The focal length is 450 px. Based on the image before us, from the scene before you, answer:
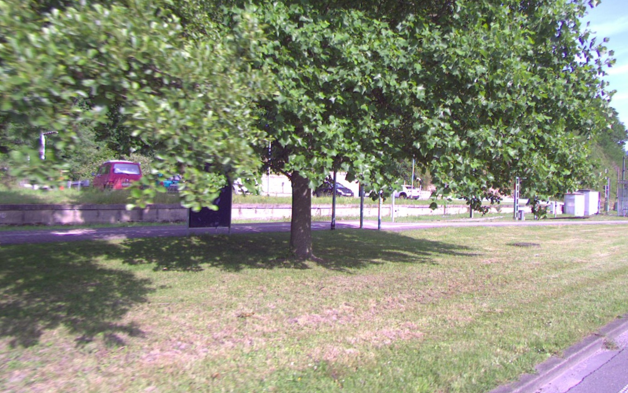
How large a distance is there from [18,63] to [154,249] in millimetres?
9192

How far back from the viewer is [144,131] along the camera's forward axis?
8.06 feet

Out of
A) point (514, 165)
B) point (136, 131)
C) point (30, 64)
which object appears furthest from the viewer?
point (514, 165)

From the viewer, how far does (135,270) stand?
8928 millimetres

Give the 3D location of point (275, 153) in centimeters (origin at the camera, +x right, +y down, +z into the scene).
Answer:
(-123, -132, 1454)

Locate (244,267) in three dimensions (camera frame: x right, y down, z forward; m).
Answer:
(-1.45, 1.41, 9.32)

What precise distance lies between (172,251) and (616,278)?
9137 millimetres

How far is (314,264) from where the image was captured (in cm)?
938

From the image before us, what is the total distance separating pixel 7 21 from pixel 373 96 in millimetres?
5996

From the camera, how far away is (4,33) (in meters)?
2.47

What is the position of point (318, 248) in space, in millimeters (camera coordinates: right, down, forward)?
(113, 1353, 12180)

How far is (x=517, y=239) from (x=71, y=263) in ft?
43.3

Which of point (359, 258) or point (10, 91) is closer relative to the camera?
point (10, 91)

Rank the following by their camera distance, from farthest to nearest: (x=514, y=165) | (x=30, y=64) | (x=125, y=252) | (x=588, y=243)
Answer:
(x=588, y=243)
(x=125, y=252)
(x=514, y=165)
(x=30, y=64)

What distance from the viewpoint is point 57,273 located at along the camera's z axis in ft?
27.3

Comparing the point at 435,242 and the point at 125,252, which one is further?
the point at 435,242

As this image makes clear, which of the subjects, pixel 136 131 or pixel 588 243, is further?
pixel 588 243

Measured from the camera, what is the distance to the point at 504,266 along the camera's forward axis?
946 cm

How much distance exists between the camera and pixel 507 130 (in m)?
7.31

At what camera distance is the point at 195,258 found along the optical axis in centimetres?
1040

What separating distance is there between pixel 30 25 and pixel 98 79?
1.85 ft

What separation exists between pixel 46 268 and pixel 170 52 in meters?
7.68

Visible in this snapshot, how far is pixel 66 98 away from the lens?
102 inches
